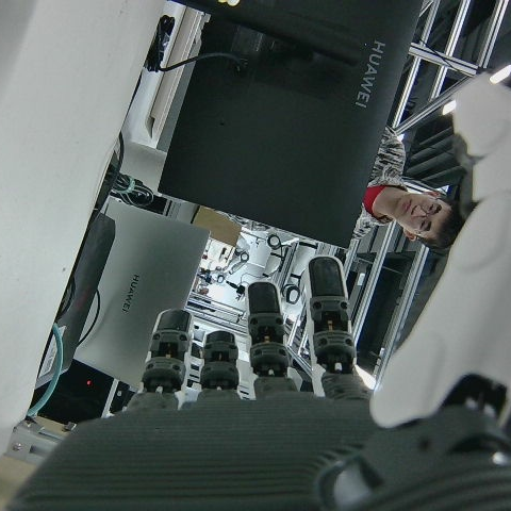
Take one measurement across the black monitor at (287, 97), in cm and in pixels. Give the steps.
Actual span: about 30.9 cm
Edge pixels: (193, 71), (385, 124)
Span in pixels = sqrt((385 - 193)^2 + (124 - 71)^2) = 199 px
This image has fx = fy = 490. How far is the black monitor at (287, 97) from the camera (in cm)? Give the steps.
Depth = focal length * actual span / span in pixels = 490 * 30.9 / 199 = 76.1 cm
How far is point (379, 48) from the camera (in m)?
0.756
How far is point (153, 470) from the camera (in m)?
0.075
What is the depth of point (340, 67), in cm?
75.7
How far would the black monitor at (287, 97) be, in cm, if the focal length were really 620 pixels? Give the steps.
Depth = focal length * actual span / span in pixels = 620 * 30.9 / 199 = 96.3 cm
